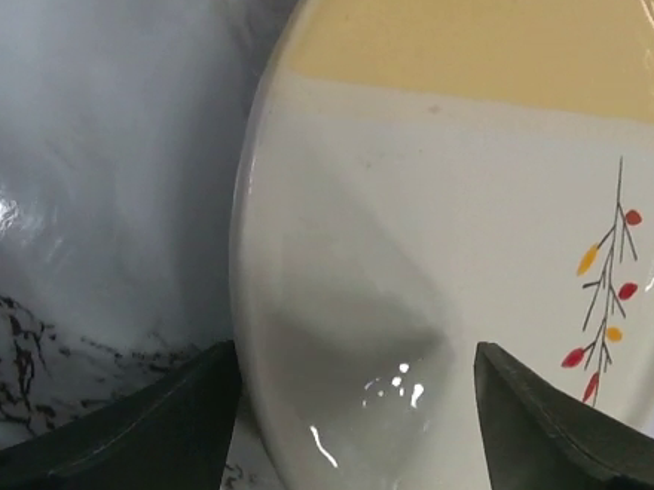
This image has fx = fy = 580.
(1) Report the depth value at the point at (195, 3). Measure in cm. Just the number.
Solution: 14.3
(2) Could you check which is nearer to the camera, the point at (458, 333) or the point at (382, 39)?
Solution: point at (382, 39)
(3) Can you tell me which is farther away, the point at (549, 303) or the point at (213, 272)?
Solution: point at (549, 303)
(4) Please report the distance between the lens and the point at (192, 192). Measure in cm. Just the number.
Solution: 14.6
